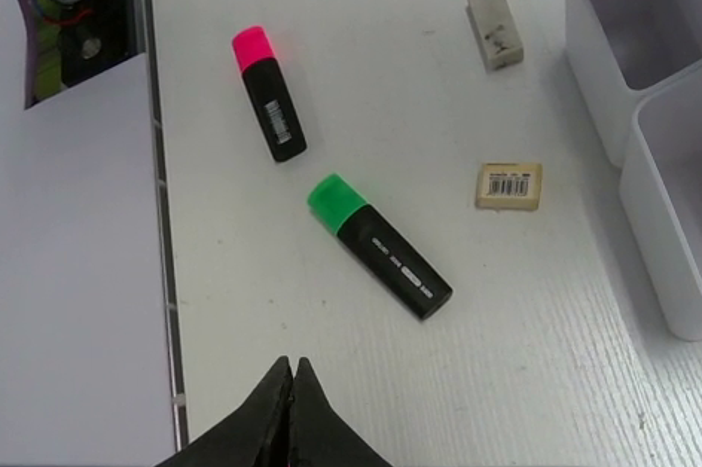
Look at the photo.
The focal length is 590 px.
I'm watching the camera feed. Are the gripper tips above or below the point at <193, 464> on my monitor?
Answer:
above
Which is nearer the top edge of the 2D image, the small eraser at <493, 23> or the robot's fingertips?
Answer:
the small eraser at <493, 23>
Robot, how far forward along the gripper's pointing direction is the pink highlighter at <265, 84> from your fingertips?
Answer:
11.1 inches
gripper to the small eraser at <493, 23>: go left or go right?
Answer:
right
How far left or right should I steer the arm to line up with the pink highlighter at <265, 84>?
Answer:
left: 1.2 inches
